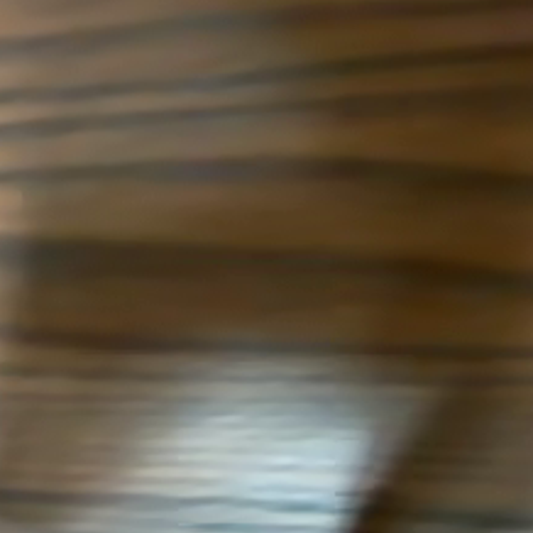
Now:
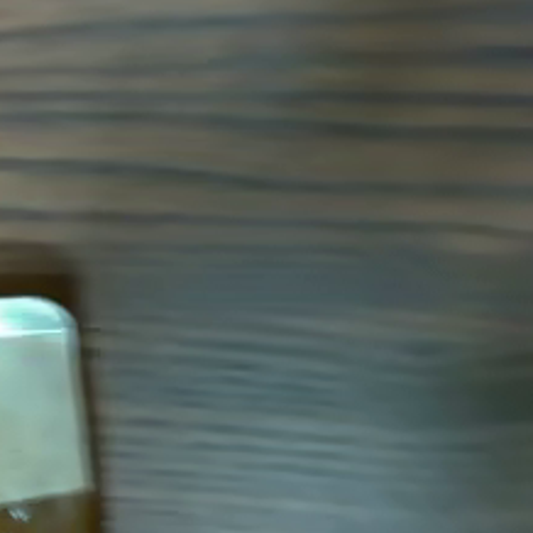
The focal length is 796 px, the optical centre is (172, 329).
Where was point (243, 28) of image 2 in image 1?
out of view
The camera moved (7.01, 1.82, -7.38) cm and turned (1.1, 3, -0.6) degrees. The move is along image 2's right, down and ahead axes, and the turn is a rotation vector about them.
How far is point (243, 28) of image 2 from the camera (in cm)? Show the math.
Same point in image 1: out of view, so can't triangulate
Estimated depth ≈ 12.8 cm
